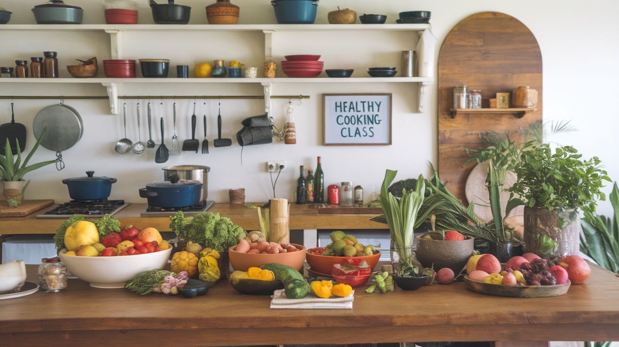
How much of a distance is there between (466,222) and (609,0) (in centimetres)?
287

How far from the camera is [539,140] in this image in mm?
3816

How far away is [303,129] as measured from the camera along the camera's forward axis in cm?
409

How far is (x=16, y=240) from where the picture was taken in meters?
3.46

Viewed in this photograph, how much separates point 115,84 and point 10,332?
2712 mm

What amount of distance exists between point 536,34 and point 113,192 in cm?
338

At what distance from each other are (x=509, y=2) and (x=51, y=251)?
3.63m

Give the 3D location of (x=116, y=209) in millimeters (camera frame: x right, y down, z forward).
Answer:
(-1302, 240, 3625)

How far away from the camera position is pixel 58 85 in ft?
13.2

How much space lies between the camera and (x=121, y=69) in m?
3.83

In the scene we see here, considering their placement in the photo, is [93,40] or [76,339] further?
[93,40]

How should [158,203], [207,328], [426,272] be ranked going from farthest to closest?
1. [158,203]
2. [426,272]
3. [207,328]

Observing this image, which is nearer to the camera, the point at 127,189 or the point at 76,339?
the point at 76,339

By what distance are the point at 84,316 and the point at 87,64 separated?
2.86 m

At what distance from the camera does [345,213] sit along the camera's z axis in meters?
3.60

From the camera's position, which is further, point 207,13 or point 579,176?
point 207,13

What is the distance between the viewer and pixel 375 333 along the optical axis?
60.6 inches

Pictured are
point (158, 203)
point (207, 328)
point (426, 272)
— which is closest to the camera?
point (207, 328)

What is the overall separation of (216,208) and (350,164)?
3.48ft

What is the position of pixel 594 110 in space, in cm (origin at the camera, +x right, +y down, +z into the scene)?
(215, -48, 405)

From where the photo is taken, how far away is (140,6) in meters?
3.99

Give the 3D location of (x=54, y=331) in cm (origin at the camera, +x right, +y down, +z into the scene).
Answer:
(-72, 44, 151)

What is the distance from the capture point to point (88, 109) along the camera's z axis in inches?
160
